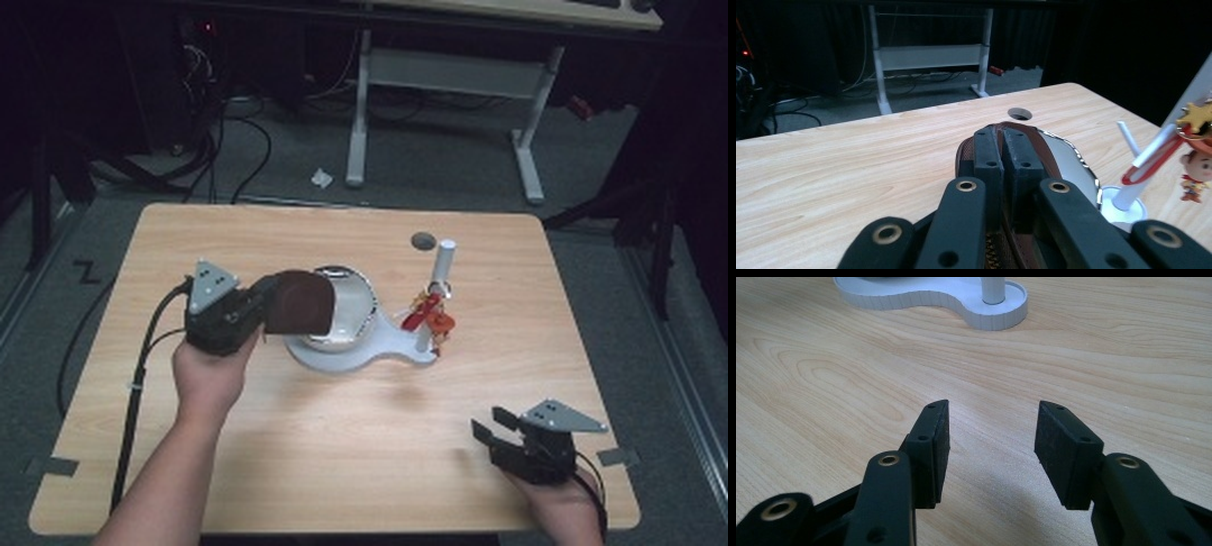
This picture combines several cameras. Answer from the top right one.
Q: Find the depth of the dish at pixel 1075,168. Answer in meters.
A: 0.243 m.
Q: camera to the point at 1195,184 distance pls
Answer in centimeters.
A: 23.6 cm.
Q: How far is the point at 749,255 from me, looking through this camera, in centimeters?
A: 22.8 cm.
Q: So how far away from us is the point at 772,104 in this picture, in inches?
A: 62.6 in.
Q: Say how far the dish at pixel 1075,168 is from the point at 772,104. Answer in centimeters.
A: 197.8 cm.
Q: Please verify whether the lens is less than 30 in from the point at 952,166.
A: Yes.
